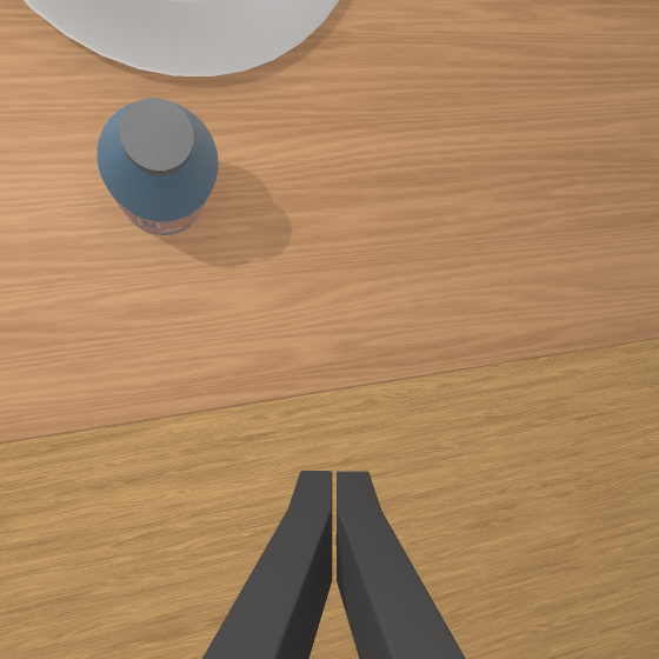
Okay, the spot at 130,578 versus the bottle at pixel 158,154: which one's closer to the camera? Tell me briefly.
The bottle at pixel 158,154 is closer.
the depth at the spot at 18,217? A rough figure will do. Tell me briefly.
Looks like 15 inches.
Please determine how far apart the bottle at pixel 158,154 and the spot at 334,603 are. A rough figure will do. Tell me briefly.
Roughly 57 inches in a straight line.
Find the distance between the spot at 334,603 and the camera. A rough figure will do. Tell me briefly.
It's 57 inches away.
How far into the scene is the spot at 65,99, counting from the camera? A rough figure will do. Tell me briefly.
About 15 inches from the camera.
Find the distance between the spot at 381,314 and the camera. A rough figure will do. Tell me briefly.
I'd estimate 18 inches.
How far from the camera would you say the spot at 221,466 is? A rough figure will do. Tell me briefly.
Looks like 53 inches.
